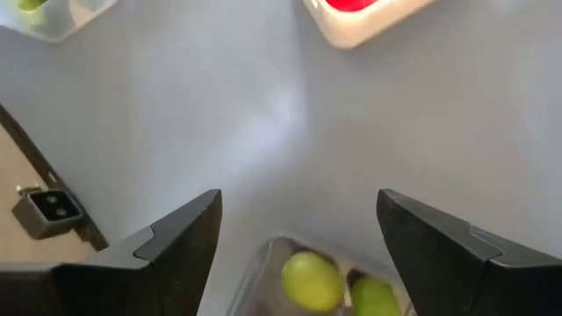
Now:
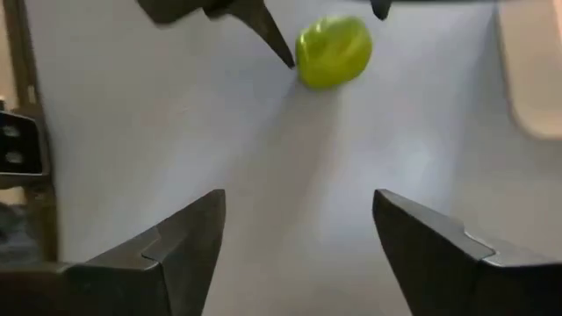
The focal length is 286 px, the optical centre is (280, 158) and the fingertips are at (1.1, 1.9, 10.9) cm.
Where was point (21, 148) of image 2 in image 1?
[62, 206]
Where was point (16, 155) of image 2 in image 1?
[61, 210]
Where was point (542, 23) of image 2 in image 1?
out of view
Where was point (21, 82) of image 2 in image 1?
[43, 173]
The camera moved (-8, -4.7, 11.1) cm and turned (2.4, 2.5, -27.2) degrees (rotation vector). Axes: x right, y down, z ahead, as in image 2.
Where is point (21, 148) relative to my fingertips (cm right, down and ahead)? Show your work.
In image 1: (62, 206)
Lens distortion: small
Without the rotation = (62, 206) rotated by (-2.4, -2.5, 27.2) degrees = (41, 108)
Disparity in y = 108 - 148 = -40 px
Pixels from centre = 108 - 158 = -50 px
Depth = (focal length * move down - pixels from centre * move ahead) / disparity = (286 * (-4.7) - (-50) * 11.1) / (-40) = (-1344.2 - (-555)) / (-40) = -789.2 / (-40) = 19.7 cm
Right of the camera ~ -18.1 cm
Down from the camera ~ -0.7 cm
Offset = (right, down, depth) - fingertips = (-18.1, -0.7, 19.7) - (1.1, 1.9, 10.9) = (-19.2, -2.6, 8.8) cm
Would closing now pinch that exact spot? no
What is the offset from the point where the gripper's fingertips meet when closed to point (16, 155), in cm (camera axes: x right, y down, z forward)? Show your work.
In image 1: (61, 210)
Lens distortion: small
Without the rotation = (61, 210) rotated by (-2.4, -2.5, 27.2) degrees = (38, 111)
Disparity in y = 111 - 155 = -44 px
Pixels from centre = 111 - 158 = -47 px
Depth = (focal length * move down - pixels from centre * move ahead) / disparity = (286 * (-4.7) - (-47) * 11.1) / (-44) = (-1344.2 - (-521.7)) / (-44) = -822.5 / (-44) = 18.7 cm
Right of the camera ~ -17.6 cm
Down from the camera ~ -0.2 cm
Offset = (right, down, depth) - fingertips = (-17.6, -0.2, 18.7) - (1.1, 1.9, 10.9) = (-18.7, -2.1, 7.8) cm
Would closing now pinch that exact spot? no
